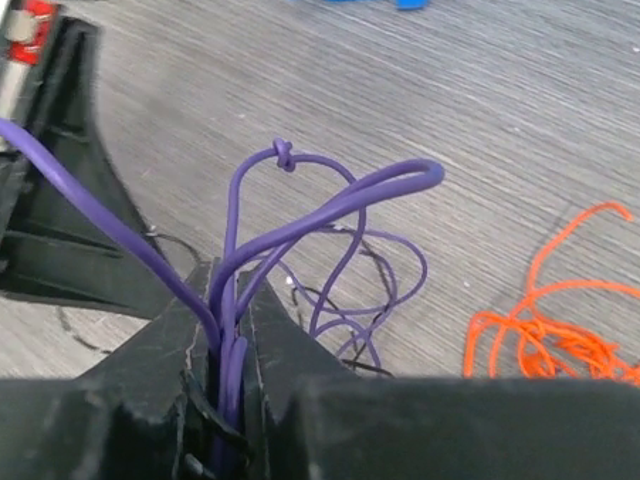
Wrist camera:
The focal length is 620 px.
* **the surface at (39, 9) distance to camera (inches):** 6.9
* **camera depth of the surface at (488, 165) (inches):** 12.2
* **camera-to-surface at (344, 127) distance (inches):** 12.8
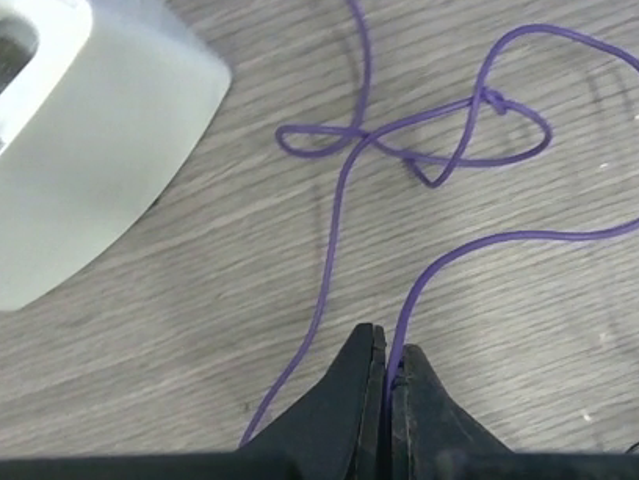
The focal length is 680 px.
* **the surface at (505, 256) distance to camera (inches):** 7.3
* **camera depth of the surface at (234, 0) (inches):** 7.4
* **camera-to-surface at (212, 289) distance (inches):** 7.7
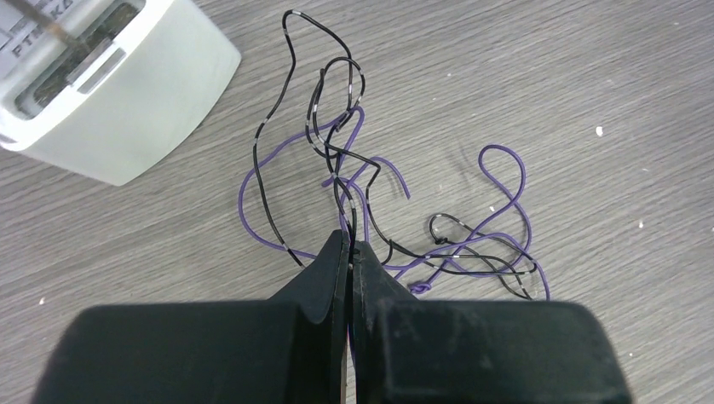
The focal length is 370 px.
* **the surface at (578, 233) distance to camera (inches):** 8.4
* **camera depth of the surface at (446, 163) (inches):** 8.0
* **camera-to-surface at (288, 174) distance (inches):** 7.6
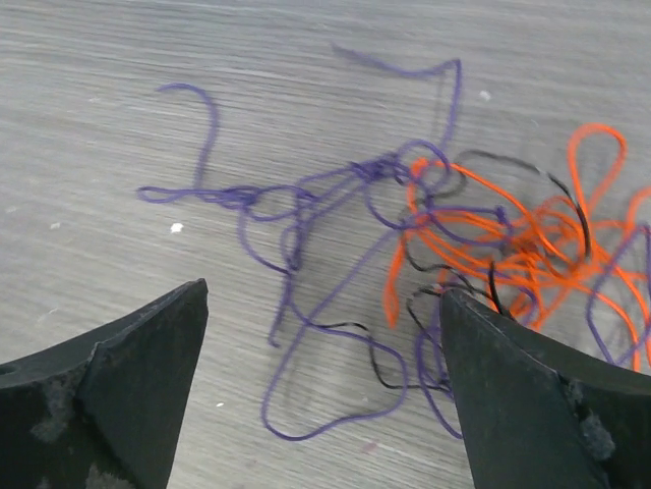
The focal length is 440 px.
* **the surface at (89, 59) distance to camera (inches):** 10.4
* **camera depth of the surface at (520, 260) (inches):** 7.9
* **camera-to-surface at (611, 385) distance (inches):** 2.6
